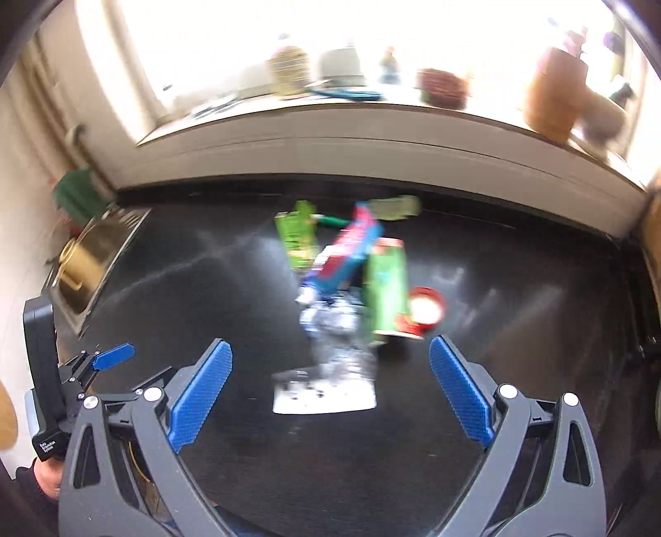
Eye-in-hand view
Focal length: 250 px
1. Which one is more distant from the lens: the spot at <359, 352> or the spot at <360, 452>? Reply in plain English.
As for the spot at <359, 352> and the spot at <360, 452>, the farther away is the spot at <359, 352>.
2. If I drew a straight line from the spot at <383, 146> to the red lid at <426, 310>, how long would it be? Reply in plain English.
A straight line from the spot at <383, 146> to the red lid at <426, 310> would be 21.7 cm long.
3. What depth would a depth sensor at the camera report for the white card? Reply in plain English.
The image puts the white card at a depth of 23.0 cm.
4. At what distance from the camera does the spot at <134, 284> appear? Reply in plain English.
The z-distance from the camera to the spot at <134, 284> is 34.3 cm.
